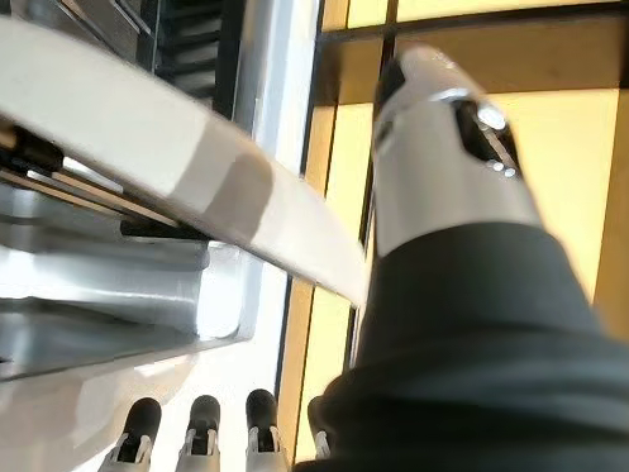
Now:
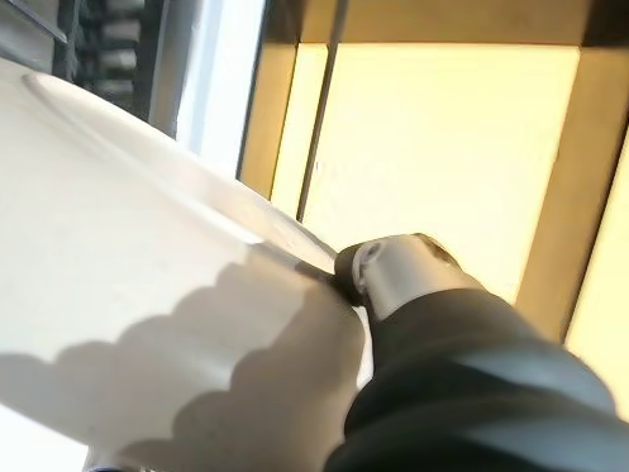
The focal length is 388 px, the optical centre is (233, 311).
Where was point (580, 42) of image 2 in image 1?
[617, 84]
